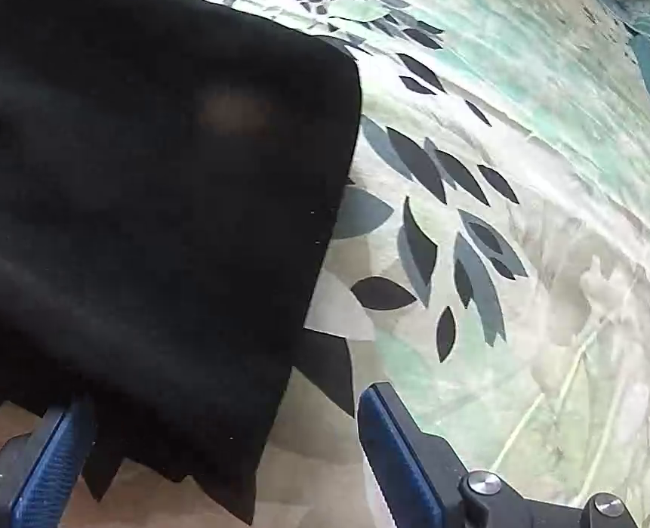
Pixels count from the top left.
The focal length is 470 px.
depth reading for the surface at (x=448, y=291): 20 cm
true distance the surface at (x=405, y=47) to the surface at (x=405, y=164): 11 cm
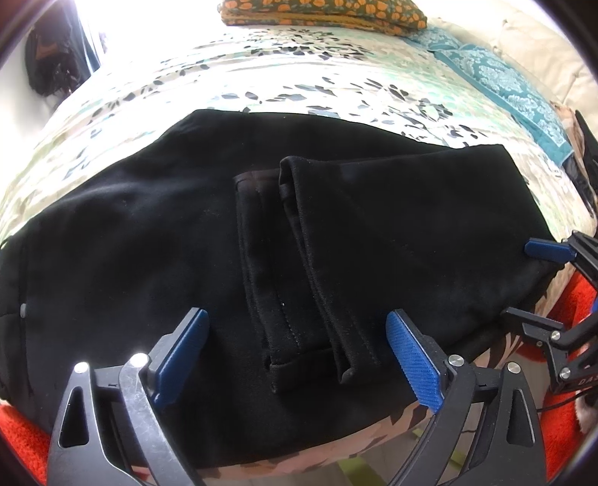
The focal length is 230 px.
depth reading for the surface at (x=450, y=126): 27 cm
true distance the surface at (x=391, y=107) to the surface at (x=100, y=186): 35 cm
